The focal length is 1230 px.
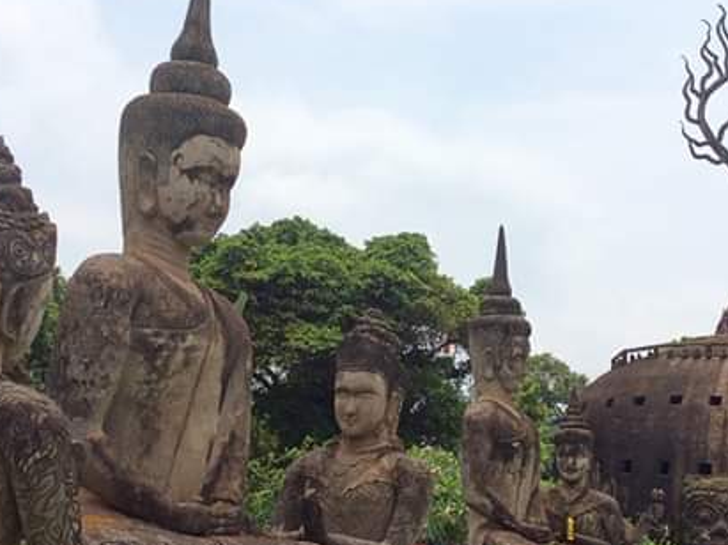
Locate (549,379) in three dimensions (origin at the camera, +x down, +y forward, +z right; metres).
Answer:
(4.63, 52.71, 8.04)

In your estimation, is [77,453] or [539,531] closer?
[77,453]

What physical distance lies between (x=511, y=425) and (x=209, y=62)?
6.80 metres

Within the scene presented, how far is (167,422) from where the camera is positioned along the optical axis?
6.93 meters

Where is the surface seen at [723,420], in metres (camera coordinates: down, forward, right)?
(4.52, 36.95, 11.01)

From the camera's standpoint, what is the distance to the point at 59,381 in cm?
662

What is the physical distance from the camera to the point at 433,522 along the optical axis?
2352cm

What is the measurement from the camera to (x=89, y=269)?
6760 millimetres

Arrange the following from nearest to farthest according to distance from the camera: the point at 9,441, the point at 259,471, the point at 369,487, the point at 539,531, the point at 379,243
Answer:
the point at 9,441 → the point at 369,487 → the point at 539,531 → the point at 259,471 → the point at 379,243

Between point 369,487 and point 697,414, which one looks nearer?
point 369,487

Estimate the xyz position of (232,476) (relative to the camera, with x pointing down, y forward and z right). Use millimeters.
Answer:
(1211, 7290, -774)

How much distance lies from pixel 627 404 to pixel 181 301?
112ft

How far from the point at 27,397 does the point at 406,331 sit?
2926 centimetres

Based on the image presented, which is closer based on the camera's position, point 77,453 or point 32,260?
point 32,260

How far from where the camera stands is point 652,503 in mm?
36701

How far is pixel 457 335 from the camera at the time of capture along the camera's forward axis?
3442cm

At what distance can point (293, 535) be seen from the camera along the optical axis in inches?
333

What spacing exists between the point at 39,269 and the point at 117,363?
4.45ft

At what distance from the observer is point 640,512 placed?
1471 inches

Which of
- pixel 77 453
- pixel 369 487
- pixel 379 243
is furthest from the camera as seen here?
pixel 379 243

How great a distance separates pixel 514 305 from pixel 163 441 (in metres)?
7.66

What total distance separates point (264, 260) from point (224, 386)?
86.0ft

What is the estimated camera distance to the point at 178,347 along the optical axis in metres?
6.91
